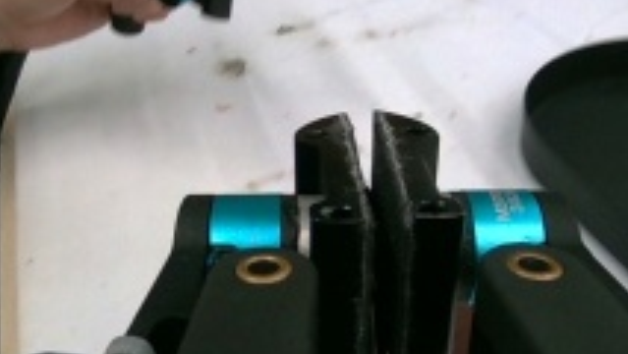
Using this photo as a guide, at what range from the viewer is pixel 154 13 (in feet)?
1.31

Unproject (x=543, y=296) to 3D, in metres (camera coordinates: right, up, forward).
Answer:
(0.025, -0.013, 0.070)

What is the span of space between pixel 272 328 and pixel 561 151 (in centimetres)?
34.4

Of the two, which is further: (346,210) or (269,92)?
(269,92)

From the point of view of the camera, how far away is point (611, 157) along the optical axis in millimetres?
366

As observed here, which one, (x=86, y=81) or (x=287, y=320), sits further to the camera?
(x=86, y=81)

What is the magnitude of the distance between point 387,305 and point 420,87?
369 mm

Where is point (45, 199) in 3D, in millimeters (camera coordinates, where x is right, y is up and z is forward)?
(-168, -14, 398)

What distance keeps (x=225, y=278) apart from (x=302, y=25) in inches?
19.09

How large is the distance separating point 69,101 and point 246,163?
0.17 meters

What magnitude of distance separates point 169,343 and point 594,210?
0.927ft

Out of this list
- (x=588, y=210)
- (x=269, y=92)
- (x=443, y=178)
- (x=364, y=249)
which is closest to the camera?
(x=364, y=249)

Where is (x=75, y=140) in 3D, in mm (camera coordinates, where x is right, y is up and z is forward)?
(-166, 25, 444)

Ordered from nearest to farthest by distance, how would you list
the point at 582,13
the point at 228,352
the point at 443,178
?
the point at 228,352 < the point at 443,178 < the point at 582,13

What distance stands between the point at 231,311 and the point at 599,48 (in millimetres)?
399

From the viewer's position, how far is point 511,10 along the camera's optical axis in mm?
517

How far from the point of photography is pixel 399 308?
89mm

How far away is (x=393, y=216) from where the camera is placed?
9.2cm

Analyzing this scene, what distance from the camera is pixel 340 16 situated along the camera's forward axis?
1.773ft

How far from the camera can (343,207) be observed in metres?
0.09

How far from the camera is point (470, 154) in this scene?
0.39m

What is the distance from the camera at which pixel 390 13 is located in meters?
0.54

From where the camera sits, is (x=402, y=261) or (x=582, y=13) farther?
(x=582, y=13)
